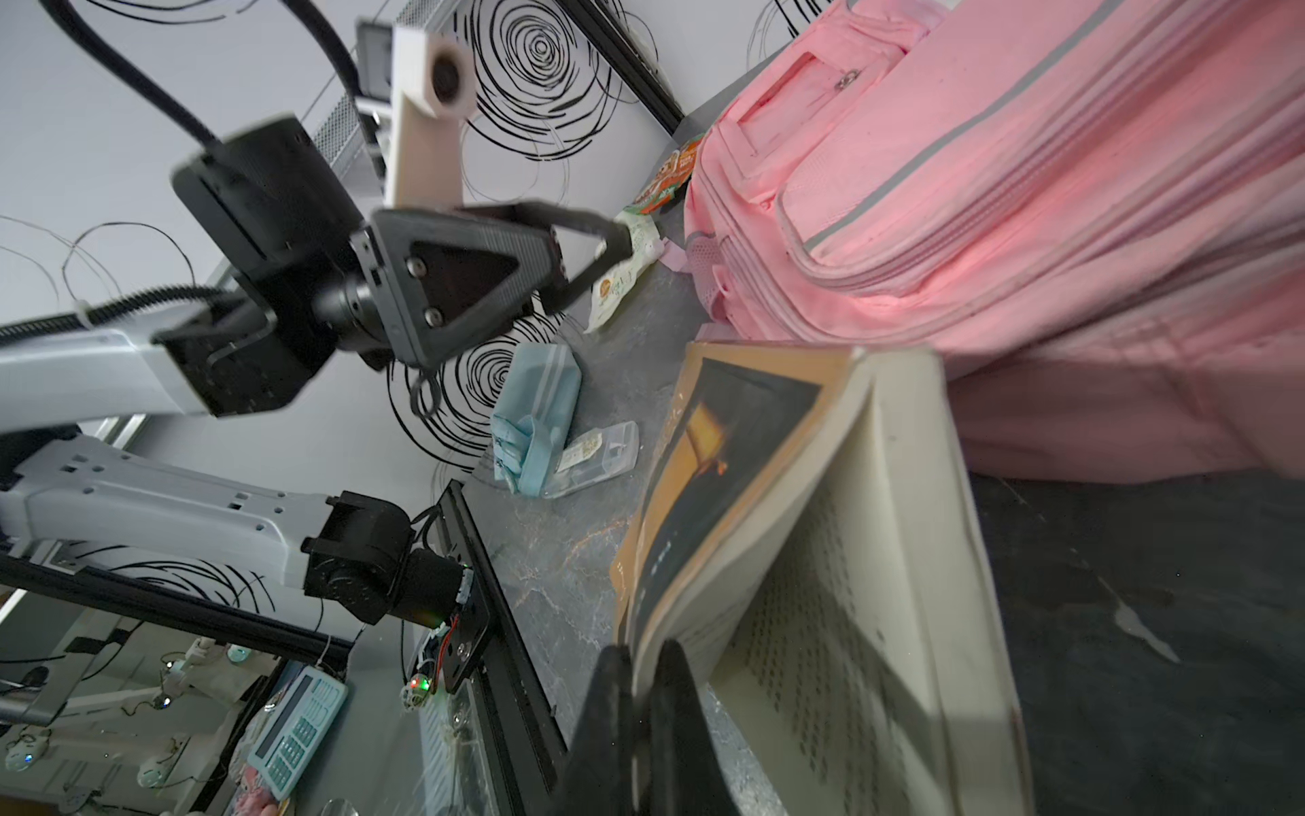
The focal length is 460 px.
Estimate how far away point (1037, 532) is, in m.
0.156
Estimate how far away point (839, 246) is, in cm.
19.7
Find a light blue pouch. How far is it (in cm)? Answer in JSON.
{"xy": [541, 389], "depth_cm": 51.3}
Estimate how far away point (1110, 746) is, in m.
0.123
